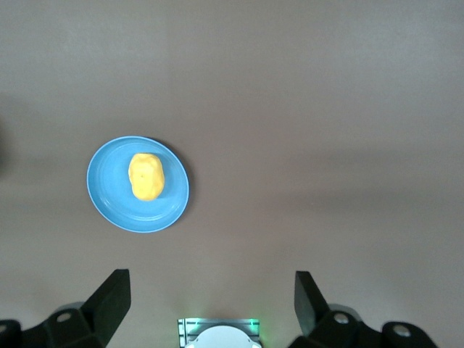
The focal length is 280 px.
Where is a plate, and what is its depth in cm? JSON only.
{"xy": [113, 199], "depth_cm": 57.0}
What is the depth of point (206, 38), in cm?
48.3
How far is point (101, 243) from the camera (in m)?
0.606
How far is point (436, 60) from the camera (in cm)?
48.4
